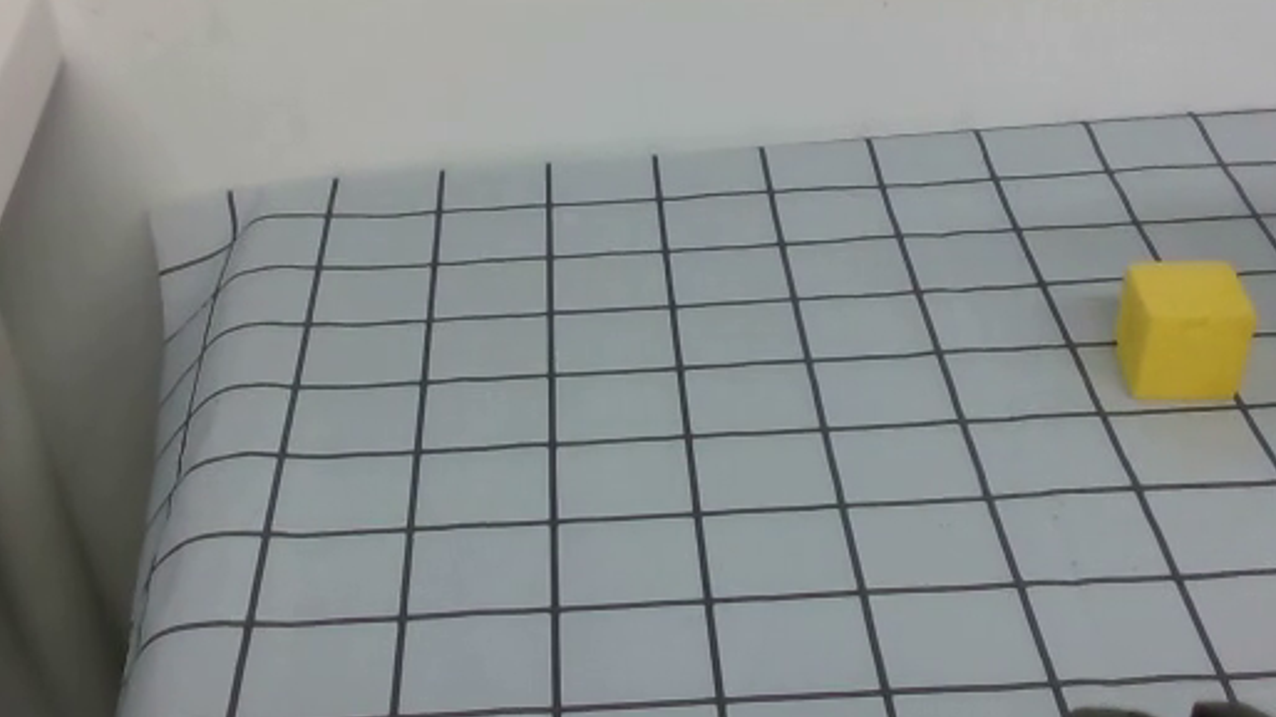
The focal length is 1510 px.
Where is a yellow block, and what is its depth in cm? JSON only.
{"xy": [1185, 326], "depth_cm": 54.1}
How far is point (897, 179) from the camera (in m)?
0.69
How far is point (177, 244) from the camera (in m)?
0.72
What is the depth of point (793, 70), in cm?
70.2
